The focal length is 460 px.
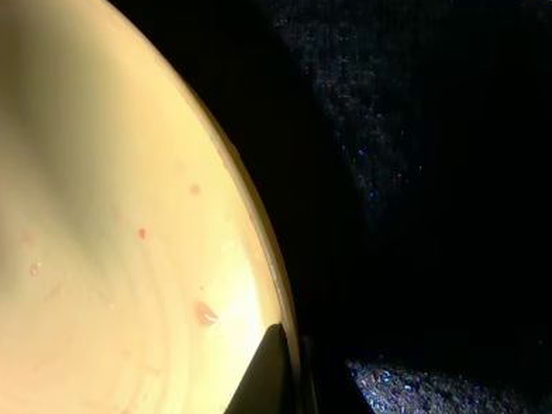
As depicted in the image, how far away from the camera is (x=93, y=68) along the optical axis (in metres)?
0.106

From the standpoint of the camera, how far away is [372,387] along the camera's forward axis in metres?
0.101

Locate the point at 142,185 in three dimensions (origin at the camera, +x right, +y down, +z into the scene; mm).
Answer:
(-31, -5, 108)

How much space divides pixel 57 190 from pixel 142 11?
51 millimetres

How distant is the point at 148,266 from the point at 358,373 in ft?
0.179

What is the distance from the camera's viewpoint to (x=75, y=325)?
0.405 ft

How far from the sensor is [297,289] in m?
0.100

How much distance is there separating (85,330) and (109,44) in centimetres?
7.3

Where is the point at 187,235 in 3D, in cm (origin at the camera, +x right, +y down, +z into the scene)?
(-2.0, 0.6, 10.5)

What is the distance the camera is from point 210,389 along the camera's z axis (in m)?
0.111

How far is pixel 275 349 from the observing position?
3.12 inches

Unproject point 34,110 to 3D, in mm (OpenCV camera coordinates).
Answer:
(-61, -25, 116)

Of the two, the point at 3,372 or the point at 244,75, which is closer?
the point at 244,75

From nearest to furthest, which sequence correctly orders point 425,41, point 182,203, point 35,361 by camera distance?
point 425,41, point 182,203, point 35,361

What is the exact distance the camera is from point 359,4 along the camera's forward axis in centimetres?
8.5

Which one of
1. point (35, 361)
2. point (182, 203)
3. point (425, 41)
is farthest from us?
point (35, 361)

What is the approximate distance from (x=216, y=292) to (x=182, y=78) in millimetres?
48

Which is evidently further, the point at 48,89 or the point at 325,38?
the point at 48,89

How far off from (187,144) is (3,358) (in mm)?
90

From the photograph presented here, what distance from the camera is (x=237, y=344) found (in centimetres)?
10.5

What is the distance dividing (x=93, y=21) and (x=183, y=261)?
0.187ft

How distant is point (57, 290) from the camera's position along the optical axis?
0.123m

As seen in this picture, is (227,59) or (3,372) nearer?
(227,59)
